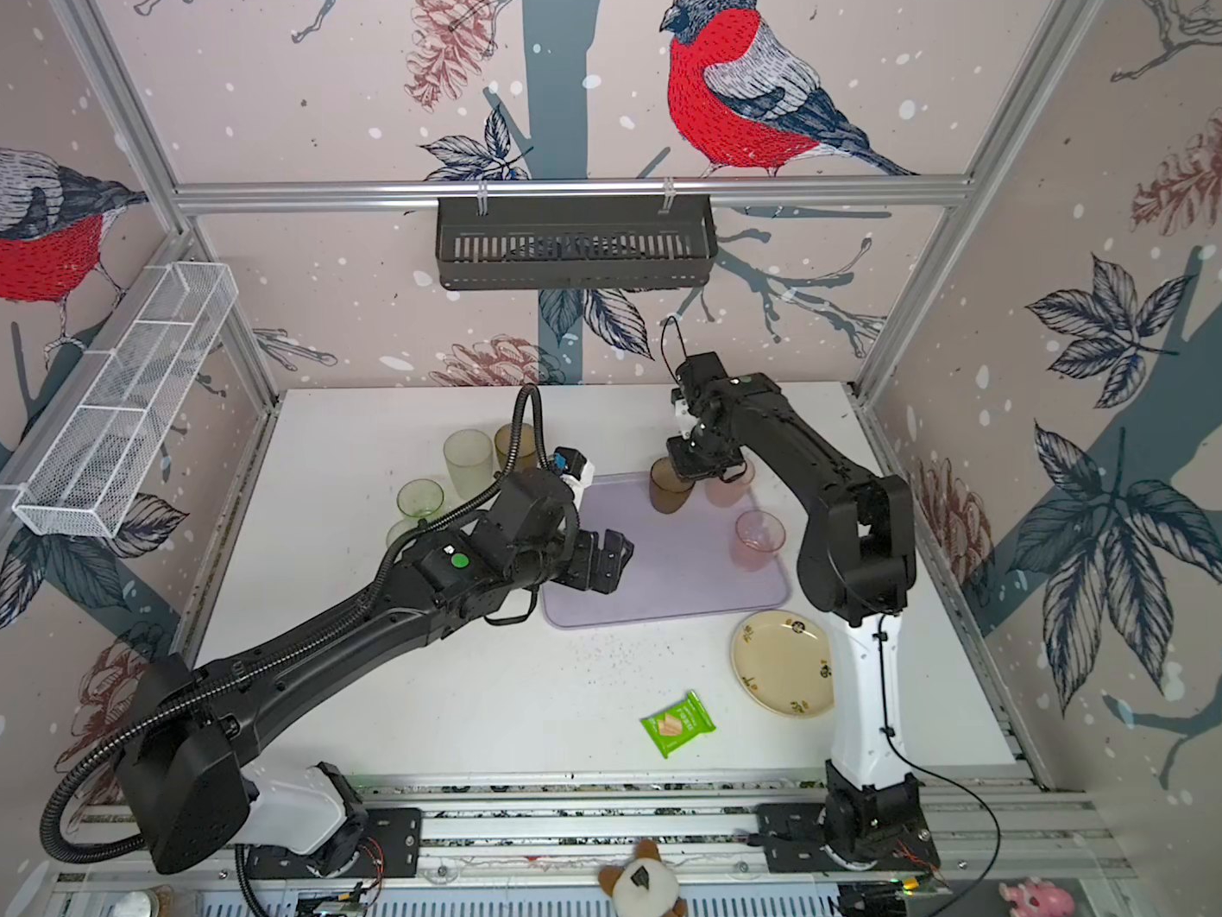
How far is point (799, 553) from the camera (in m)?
0.631
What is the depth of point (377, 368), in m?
1.227
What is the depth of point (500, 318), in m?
1.151
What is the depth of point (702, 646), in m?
0.901
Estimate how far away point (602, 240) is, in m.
1.075
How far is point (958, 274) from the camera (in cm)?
102.0
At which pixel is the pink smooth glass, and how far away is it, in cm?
(751, 549), 92.2 cm
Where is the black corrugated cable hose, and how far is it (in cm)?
(497, 483), 58.6 cm
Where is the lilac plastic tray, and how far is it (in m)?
(683, 562), 0.985 m
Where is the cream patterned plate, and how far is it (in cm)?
(781, 660), 87.3 cm
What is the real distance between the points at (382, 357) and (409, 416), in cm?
12.5
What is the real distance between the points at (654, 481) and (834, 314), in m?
0.492
